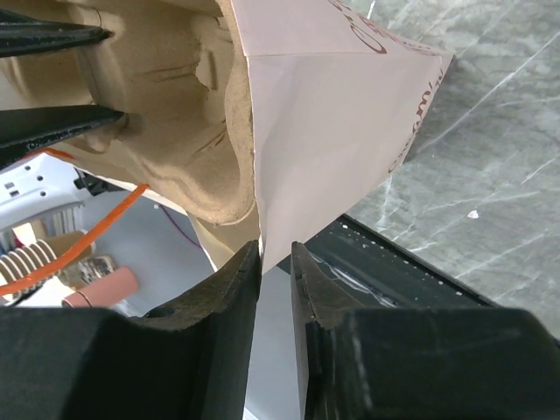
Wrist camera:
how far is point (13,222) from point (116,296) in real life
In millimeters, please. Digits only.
365
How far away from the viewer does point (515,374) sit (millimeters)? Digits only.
30
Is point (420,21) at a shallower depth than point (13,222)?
yes
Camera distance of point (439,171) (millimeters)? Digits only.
336
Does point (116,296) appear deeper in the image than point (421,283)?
yes
